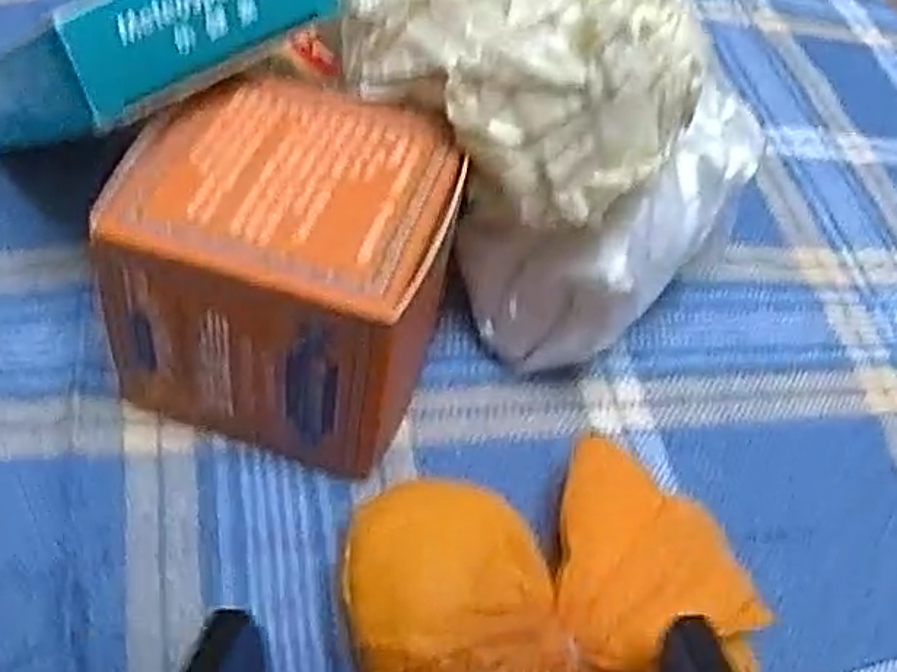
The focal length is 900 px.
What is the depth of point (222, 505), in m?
0.145
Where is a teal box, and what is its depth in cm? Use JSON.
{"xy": [121, 53], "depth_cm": 11.8}
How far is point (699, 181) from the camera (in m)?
0.168
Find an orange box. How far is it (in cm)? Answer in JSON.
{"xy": [267, 236], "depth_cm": 12.2}
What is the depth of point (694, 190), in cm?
16.6
